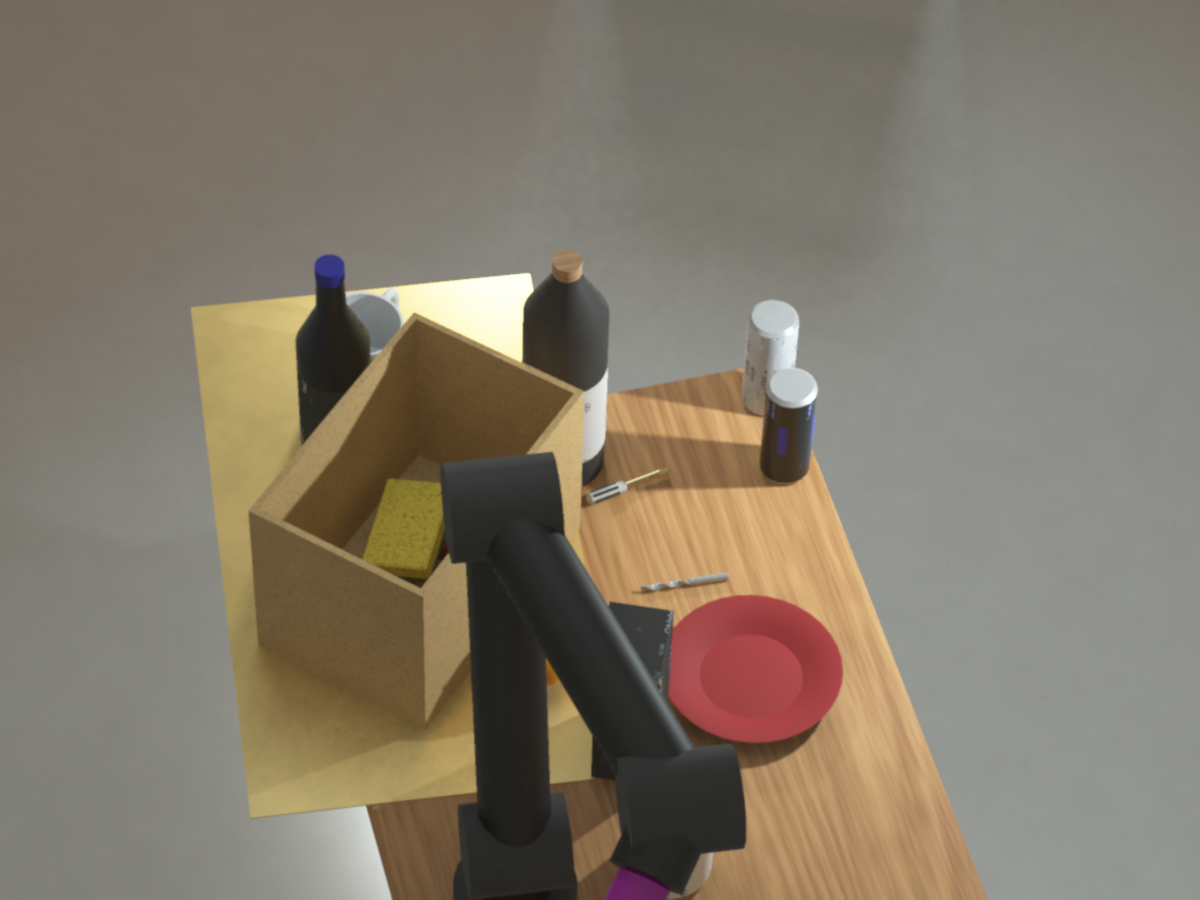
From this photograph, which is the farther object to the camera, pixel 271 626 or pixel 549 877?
pixel 271 626

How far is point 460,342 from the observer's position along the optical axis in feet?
13.12

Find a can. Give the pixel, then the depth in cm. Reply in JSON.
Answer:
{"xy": [767, 348], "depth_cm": 414.1}

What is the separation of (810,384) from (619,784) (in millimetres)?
786

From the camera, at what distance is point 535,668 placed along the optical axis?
3.60 metres

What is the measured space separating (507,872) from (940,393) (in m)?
1.57

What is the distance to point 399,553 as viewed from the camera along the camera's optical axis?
4.02 metres

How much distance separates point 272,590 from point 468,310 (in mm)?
511

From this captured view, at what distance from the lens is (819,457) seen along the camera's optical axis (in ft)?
16.57

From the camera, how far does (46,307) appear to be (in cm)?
518.0

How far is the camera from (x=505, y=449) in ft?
13.41

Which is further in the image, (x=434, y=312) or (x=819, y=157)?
(x=819, y=157)

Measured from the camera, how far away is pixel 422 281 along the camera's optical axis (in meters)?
5.22

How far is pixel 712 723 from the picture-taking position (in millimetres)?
3959

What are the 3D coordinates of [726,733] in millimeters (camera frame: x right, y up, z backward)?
(125, -281, -3949)

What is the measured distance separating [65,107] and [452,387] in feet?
4.98

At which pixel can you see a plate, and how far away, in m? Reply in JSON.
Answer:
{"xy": [753, 668], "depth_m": 4.016}

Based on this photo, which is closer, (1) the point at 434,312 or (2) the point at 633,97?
(1) the point at 434,312

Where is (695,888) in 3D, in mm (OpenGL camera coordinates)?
(92, -423, -3841)
